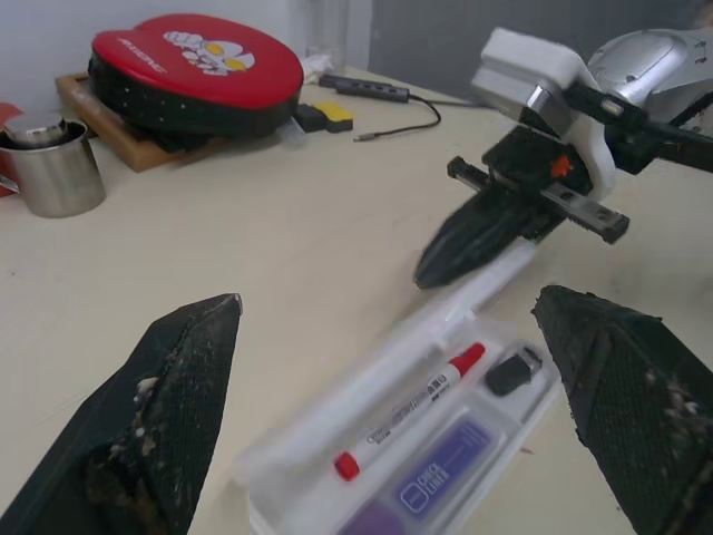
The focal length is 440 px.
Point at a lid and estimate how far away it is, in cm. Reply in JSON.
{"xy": [214, 60], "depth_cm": 49.3}
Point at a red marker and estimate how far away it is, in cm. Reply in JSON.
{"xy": [352, 461], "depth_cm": 23.3}
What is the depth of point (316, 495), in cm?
22.6
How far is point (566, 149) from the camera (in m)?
0.23
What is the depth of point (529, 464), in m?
0.25
